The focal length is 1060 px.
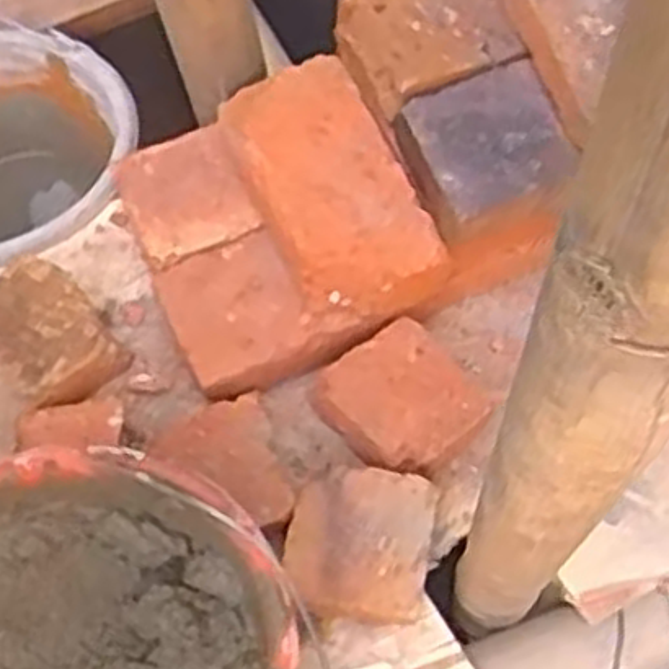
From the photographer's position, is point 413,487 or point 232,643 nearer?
point 232,643

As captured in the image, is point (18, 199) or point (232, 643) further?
point (18, 199)

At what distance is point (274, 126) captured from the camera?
0.788 m

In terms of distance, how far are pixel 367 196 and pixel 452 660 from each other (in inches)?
13.01

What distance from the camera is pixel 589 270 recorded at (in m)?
0.247

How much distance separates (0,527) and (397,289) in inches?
12.02

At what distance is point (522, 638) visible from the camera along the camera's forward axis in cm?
74.4

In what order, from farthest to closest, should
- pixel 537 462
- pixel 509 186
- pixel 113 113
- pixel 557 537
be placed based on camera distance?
1. pixel 113 113
2. pixel 509 186
3. pixel 557 537
4. pixel 537 462

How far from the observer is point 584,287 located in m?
0.255

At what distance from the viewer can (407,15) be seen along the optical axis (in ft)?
2.513

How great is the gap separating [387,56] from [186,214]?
0.189 m

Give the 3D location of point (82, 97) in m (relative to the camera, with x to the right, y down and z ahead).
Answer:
(-0.231, -0.218, 1.008)

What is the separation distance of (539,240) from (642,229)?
1.913ft

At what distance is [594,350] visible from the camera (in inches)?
10.68

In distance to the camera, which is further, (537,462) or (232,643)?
(232,643)

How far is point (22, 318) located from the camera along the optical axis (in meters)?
0.780

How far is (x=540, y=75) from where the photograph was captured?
2.421 ft

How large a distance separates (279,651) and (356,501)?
169 millimetres

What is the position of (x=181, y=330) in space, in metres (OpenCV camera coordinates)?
(-0.109, -0.003, 0.769)

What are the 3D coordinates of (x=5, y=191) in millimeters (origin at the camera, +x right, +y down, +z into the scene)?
(-315, -136, 1051)

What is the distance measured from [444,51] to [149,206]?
9.72 inches

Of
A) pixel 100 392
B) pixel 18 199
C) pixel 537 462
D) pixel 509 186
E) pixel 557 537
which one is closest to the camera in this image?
pixel 537 462

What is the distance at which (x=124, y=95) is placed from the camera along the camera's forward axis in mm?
927
